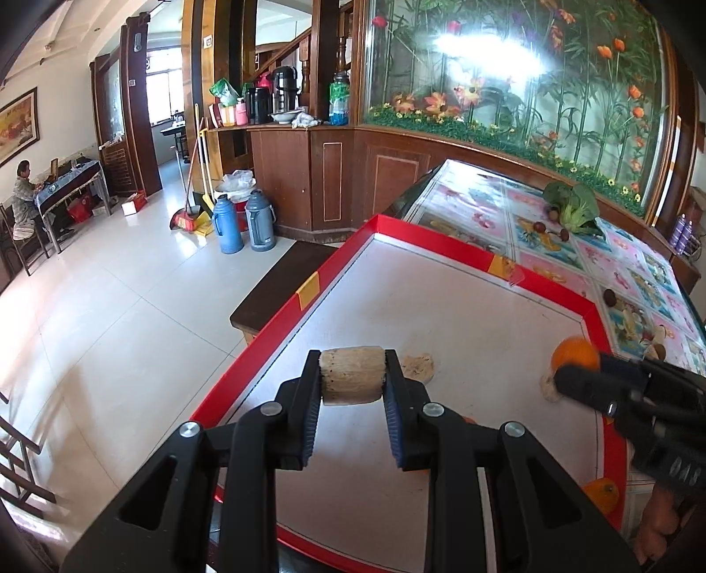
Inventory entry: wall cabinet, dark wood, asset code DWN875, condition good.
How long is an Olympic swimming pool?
50 metres
how far away is the red-rimmed white tray seen at <433, 249> from the camera in this shot
Give it in inches. Leave out the unit.
10.2
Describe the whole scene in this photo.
A black gripper holds a pale, cylindrical piece of food above a white board with a red border, while another black gripper is at the right near a round orange item. The board rests by a table with a colorful patterned cover and some leafy greens. Behind it is a tiled room with wooden cabinets, a decorative glass panel of plants and flowers, and a person sitting at a table in the distance.
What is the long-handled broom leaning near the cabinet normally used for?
It is used for sweeping dirt and dust off floors.
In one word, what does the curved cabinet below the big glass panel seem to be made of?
Wood
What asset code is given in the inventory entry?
The asset code is DWN875.
